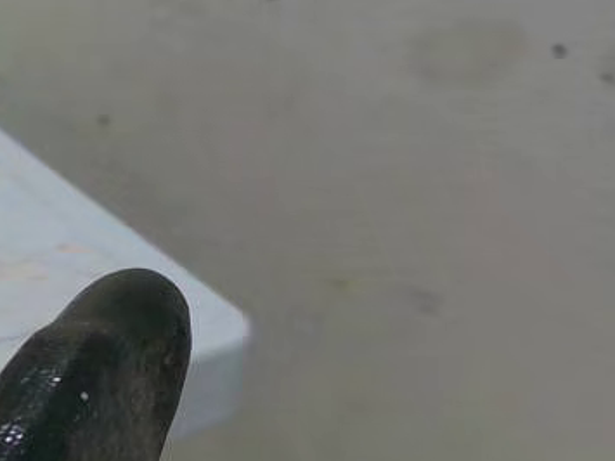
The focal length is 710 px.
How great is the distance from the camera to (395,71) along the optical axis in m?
0.477

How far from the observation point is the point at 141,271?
0.341ft

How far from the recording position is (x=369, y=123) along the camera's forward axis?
496mm

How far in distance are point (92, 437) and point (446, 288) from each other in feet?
1.367

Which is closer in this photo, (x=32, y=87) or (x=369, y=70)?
(x=369, y=70)

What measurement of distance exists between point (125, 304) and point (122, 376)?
0.016 m

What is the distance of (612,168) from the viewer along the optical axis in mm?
385

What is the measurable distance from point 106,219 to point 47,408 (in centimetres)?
33.0

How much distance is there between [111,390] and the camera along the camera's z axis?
0.073m

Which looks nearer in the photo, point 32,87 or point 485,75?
point 485,75

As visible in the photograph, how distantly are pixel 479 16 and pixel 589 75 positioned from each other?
82 mm

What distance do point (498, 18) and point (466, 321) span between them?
194 mm

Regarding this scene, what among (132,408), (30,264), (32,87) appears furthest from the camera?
(32,87)

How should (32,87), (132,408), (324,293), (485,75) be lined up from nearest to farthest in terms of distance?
(132,408), (485,75), (324,293), (32,87)

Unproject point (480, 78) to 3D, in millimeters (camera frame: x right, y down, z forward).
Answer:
(109, -95, 435)

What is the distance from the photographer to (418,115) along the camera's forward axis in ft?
1.538

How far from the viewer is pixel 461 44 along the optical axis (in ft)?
1.449

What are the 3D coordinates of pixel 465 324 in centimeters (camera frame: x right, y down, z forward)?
(10.6, 6.3, 46.1)

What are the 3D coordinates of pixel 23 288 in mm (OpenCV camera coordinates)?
(-119, 25, 305)

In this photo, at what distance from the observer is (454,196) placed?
45.7cm

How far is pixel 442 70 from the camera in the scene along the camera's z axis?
0.453 metres

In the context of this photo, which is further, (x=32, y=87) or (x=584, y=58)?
(x=32, y=87)

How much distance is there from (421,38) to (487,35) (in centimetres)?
4.8
